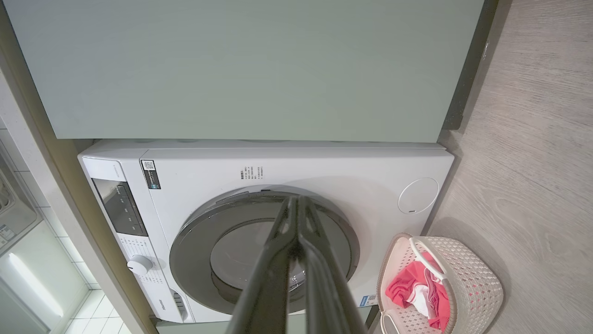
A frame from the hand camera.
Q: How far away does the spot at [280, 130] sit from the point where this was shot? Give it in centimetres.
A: 46.8 cm
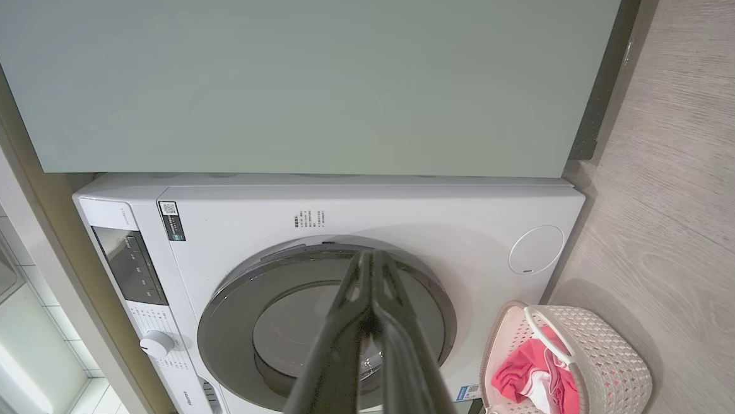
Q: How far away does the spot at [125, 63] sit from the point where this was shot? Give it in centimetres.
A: 39.1 cm
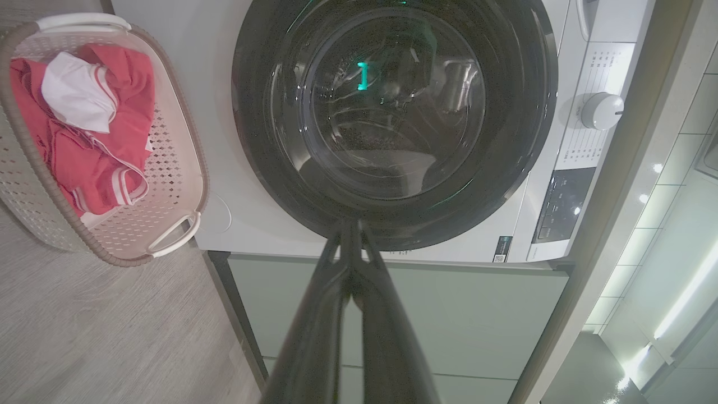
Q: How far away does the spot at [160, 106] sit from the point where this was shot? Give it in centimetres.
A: 45.0 cm
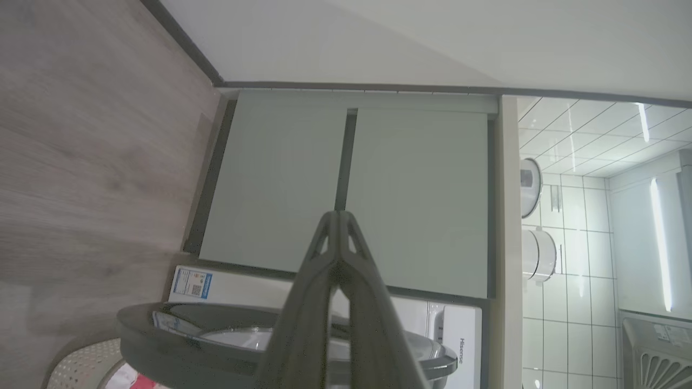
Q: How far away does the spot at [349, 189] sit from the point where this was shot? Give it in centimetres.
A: 71.7 cm
